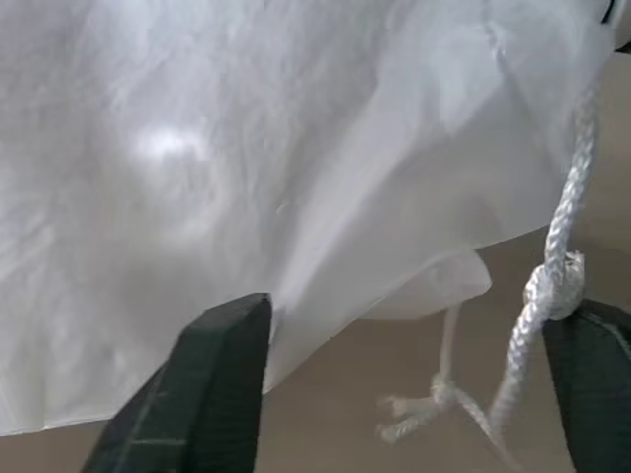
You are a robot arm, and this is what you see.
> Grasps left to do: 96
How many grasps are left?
There are 96 grasps left to do.
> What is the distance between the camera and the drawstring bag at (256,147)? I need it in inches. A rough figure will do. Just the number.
4
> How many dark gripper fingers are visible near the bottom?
Two dark gripper fingers are visible.
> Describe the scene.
A close-up shows a pale, translucent sheet-like material, possibly a bag, filling the upper left above a plain brownish surface. A white braided cord with knots hangs down on the right. Dark gripper fingers reach in from the bottom left and the right edge.
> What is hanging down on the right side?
It is a white braided cord with a knot in it.
